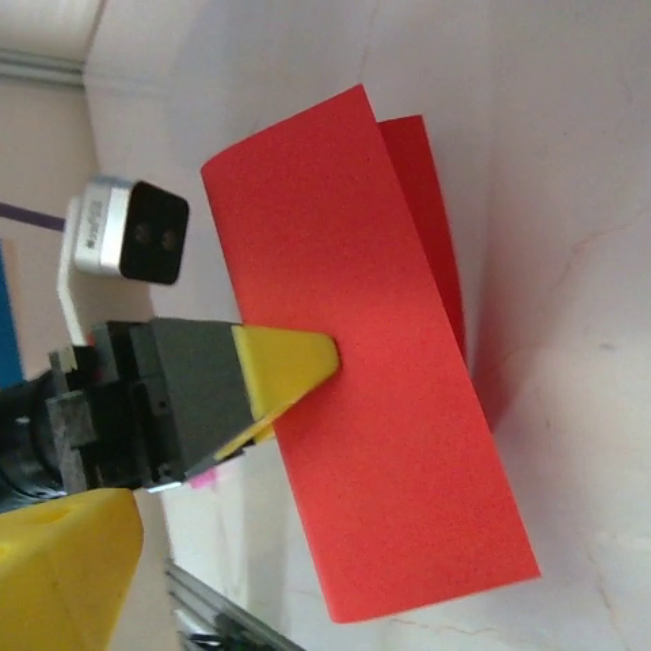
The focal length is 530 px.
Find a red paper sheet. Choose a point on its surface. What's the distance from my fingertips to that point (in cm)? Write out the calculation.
Where the fingertips would meet: pixel (402, 516), depth ≈ 9.4 cm
Red paper sheet: pixel (407, 509), depth ≈ 19.8 cm
Forward = object depth - fingertip depth = 19.8 - 9.4 = 10.4 cm
Right of the fingertips ≈ 0.3 cm
Down from the fingertips ≈ 3.5 cm
Straight-line distance = sqrt(forward^2 + right^2 + down^2) = sqrt(10.4^2 + 0.3^2 + 3.5^2) = 11.0 cm
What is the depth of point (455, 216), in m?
0.254
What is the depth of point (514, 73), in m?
0.218
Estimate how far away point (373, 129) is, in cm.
20.8
